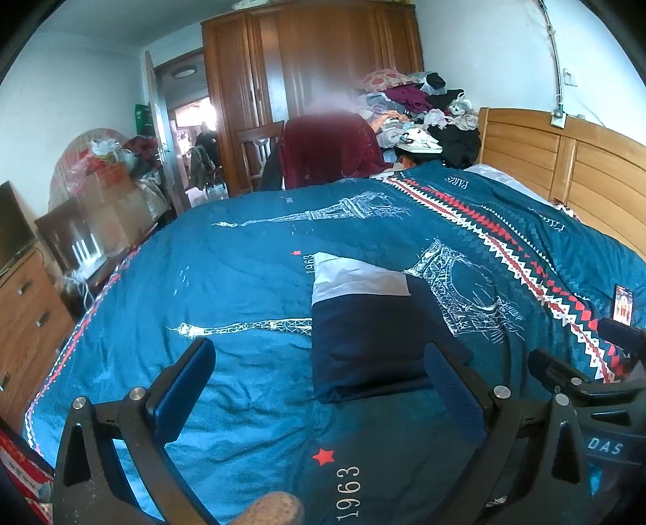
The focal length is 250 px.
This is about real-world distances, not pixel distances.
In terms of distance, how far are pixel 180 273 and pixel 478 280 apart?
0.826 metres

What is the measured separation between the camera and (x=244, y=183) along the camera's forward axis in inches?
81.88

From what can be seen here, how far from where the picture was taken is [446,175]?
117.1cm

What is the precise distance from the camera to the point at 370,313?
0.460m

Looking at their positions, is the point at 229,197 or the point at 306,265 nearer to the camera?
the point at 306,265

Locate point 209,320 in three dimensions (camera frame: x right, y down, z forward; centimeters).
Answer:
(-25.5, 11.5, 51.9)

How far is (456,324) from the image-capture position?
1.453 ft

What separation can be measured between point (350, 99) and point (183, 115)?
445.7 cm

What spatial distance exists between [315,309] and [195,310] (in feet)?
0.982

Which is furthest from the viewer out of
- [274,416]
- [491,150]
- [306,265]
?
[491,150]

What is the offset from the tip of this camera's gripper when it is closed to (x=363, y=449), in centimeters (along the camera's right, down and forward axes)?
(5.7, 20.7, 13.8)

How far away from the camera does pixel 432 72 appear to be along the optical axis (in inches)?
55.16

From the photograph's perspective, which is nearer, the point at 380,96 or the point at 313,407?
the point at 313,407

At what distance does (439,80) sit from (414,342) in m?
2.031

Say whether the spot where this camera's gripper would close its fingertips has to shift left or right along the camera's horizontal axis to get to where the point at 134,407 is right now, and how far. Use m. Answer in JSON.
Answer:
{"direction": "left", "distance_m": 0.061}

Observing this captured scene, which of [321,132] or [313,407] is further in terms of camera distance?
[321,132]

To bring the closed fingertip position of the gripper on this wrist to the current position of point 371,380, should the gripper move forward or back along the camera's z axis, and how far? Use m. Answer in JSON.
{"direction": "forward", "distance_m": 0.210}

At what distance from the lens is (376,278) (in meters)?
0.561

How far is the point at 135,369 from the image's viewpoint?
1.244ft

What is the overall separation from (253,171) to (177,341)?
6.192 ft

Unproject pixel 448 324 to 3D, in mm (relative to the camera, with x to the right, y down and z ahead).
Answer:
(256, 110, 445)

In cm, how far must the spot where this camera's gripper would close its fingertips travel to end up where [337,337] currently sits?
30.0

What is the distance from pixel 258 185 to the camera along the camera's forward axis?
201.8 centimetres

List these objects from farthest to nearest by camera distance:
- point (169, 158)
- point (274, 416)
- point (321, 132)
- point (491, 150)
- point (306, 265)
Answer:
1. point (169, 158)
2. point (321, 132)
3. point (491, 150)
4. point (306, 265)
5. point (274, 416)

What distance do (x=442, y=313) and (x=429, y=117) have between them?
4.987 feet

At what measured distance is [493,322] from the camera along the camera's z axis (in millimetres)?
413

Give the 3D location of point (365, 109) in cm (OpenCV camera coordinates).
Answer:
(32.2, -118.0, 153.4)
